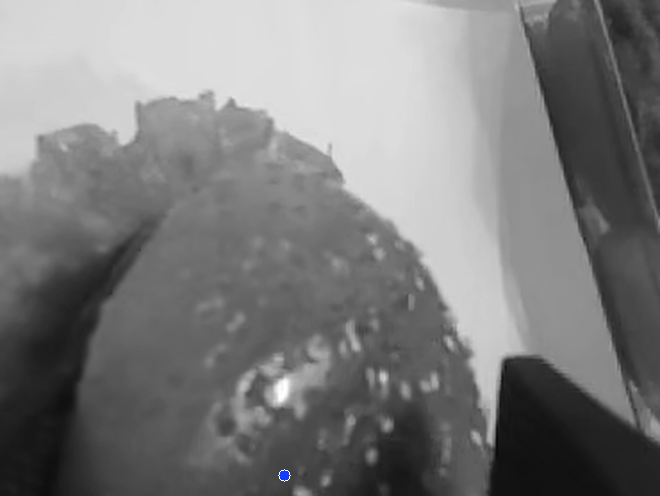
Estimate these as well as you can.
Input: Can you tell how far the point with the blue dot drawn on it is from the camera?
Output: Around 9.7cm
